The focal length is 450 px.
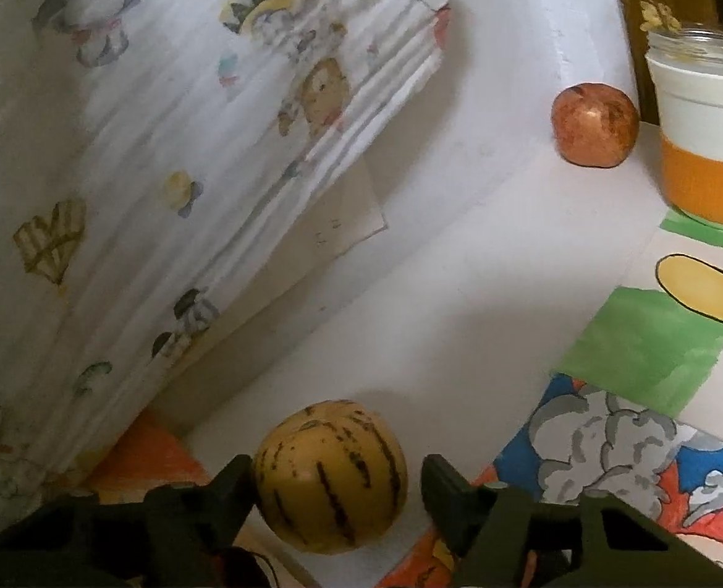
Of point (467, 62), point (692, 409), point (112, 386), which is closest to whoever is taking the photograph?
point (692, 409)

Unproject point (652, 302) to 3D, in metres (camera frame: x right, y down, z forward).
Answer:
(0.137, 0.000, 0.187)

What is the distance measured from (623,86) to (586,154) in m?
0.090

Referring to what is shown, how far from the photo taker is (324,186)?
8.03 inches

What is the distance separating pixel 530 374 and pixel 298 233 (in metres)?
0.132

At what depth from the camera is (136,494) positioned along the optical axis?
188 millimetres

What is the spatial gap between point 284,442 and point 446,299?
13.4 centimetres

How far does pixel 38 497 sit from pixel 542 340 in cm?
24.1

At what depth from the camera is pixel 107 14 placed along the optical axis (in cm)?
13.8

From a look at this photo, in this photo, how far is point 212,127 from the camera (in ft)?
0.547

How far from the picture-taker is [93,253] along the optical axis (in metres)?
0.159

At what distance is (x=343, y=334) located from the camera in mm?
242

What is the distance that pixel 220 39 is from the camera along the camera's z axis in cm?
15.4

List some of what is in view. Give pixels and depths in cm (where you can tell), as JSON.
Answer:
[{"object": "white tabletop", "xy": [456, 276], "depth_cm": 25.0}, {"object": "mottled reddish-brown round fruit", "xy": [596, 121], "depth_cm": 26.6}, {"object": "white-and-orange glass jar", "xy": [716, 133]}]

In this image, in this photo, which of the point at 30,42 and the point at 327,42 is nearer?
the point at 30,42

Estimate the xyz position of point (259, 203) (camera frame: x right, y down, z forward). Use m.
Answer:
(-0.041, -0.038, 0.185)

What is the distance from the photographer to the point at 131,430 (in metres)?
0.200

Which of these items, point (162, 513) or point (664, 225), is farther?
point (664, 225)
